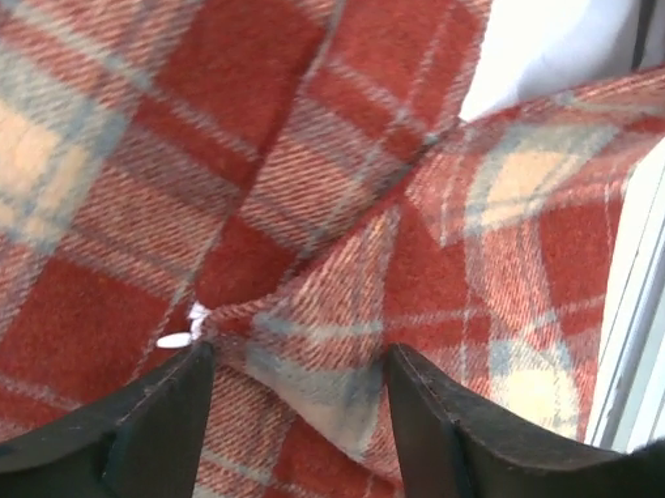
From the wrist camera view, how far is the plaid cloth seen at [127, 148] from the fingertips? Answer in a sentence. The plaid cloth is located 71 mm from the end effector's fingertips.
